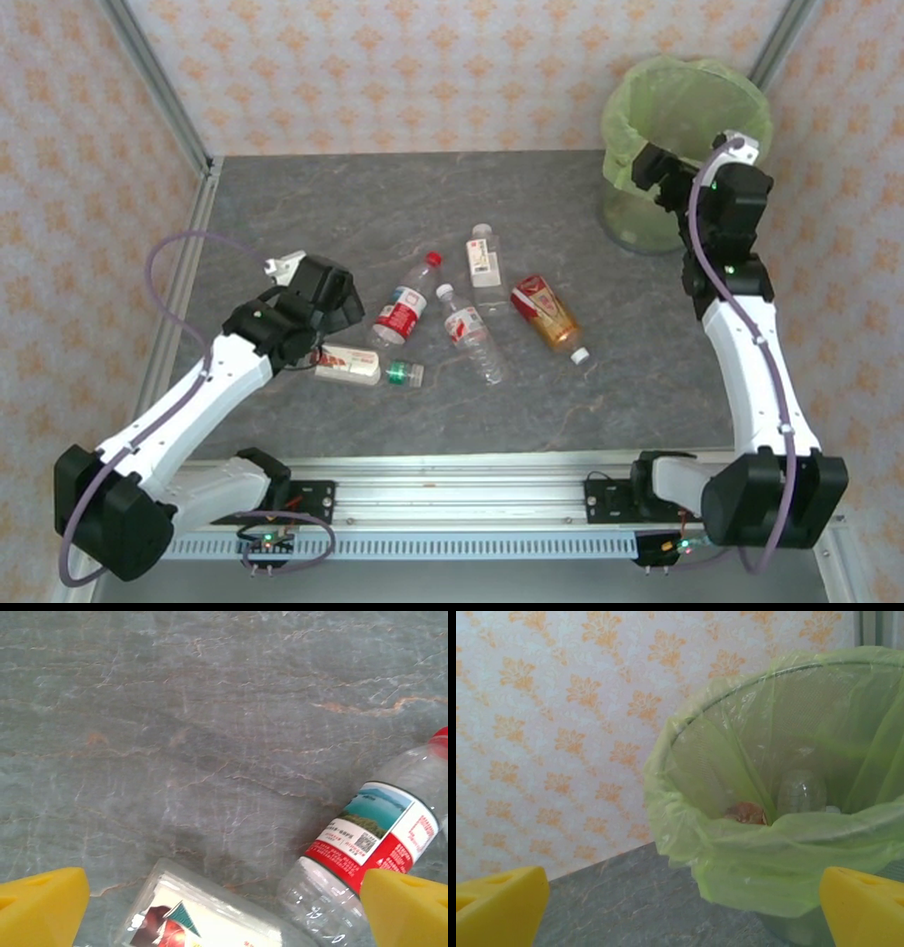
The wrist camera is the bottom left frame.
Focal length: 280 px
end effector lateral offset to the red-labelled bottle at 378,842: 0.11 meters to the right
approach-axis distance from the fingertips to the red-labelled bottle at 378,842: 0.09 meters
